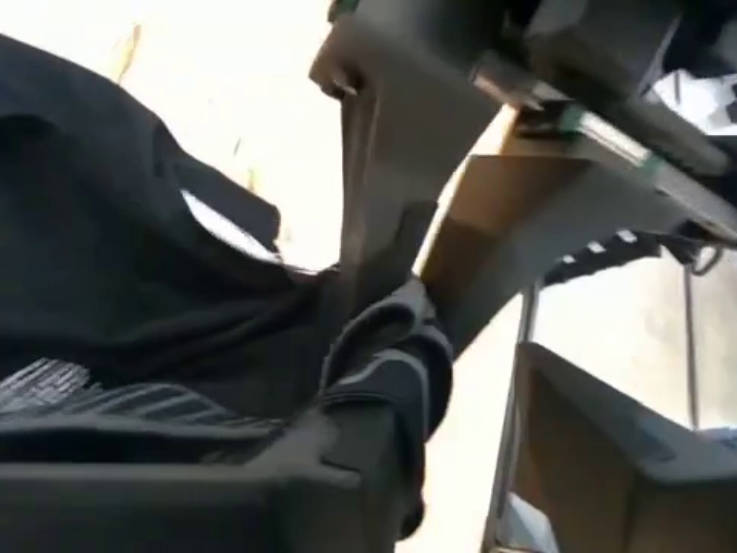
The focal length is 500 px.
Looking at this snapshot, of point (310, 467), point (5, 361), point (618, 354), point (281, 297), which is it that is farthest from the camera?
point (618, 354)

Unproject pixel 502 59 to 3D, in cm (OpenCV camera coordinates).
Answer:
(2.7, -4.4, 9.7)

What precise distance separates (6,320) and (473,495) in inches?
10.22

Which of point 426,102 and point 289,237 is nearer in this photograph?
point 426,102

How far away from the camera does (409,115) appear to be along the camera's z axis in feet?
0.30

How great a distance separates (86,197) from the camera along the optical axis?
223 millimetres

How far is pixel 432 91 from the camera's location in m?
0.09

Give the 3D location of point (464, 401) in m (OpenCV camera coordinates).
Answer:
(0.064, 0.083, 0.325)

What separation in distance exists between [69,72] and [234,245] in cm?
9.9

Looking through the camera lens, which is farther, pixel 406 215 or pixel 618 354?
pixel 618 354

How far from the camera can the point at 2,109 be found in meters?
0.21

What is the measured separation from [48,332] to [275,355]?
0.09 m

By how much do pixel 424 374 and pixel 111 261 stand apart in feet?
0.58

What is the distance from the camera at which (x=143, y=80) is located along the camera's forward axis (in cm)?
25.7

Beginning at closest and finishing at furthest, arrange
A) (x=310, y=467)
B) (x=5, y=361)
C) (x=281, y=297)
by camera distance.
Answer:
(x=310, y=467), (x=5, y=361), (x=281, y=297)

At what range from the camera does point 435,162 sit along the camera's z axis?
3.83 inches

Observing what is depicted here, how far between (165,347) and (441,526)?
0.607ft

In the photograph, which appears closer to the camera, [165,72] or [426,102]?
[426,102]

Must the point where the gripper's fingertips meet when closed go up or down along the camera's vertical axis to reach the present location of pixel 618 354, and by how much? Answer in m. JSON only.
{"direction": "down", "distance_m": 0.271}

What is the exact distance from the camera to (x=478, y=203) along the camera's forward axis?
0.12 metres

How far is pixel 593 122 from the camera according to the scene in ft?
0.34

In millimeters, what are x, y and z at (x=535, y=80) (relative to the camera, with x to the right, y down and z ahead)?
(35, -41, 101)

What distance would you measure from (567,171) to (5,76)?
0.23 m

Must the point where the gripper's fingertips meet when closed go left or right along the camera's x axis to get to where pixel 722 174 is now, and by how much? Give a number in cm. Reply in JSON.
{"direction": "right", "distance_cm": 6.2}

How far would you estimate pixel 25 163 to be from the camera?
0.21 meters

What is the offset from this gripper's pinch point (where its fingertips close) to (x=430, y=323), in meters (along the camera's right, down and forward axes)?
(-0.008, -0.010, 0.002)

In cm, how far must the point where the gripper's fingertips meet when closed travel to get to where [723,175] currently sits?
7.7
